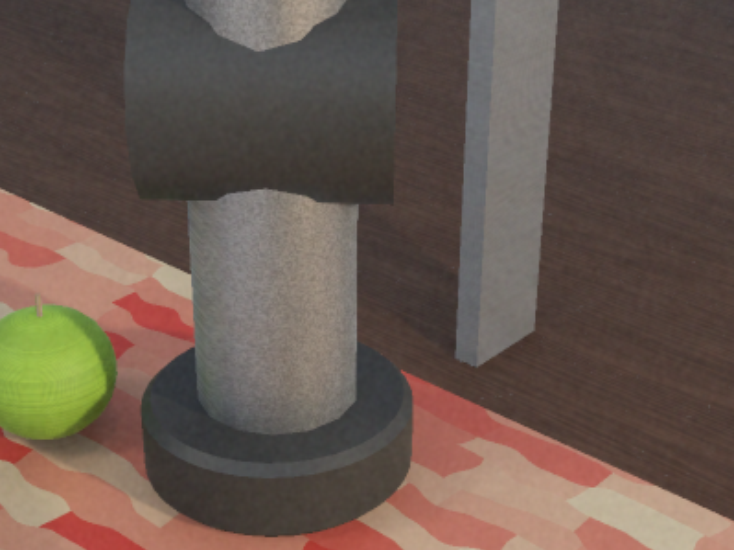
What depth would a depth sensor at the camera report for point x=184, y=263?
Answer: around 2137 millimetres
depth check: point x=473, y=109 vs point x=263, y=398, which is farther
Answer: point x=473, y=109
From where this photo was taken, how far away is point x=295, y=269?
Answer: around 521 millimetres
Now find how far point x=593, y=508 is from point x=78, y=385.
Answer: around 218 millimetres
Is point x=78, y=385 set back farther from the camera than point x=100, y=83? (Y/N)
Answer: N
